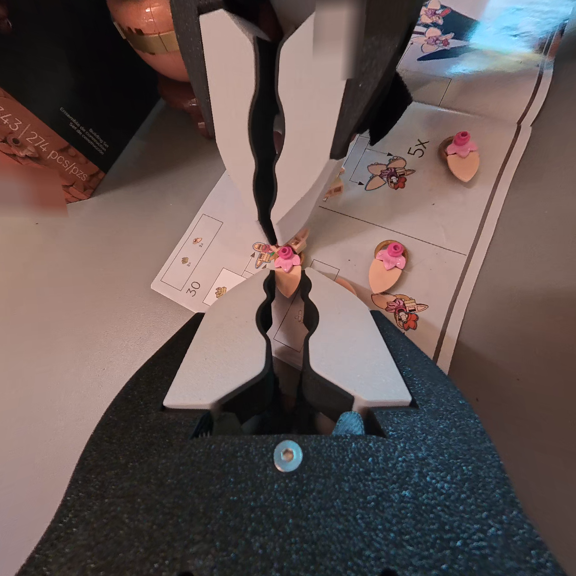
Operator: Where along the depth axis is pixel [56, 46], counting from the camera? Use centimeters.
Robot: 14.5 cm
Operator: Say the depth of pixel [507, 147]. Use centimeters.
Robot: 15.0 cm
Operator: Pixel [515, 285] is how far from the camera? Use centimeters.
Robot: 12.8 cm
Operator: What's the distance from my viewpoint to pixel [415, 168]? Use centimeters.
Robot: 15.6 cm
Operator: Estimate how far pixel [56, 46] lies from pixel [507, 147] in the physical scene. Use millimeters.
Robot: 281 mm
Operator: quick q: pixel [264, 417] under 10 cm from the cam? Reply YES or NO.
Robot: NO
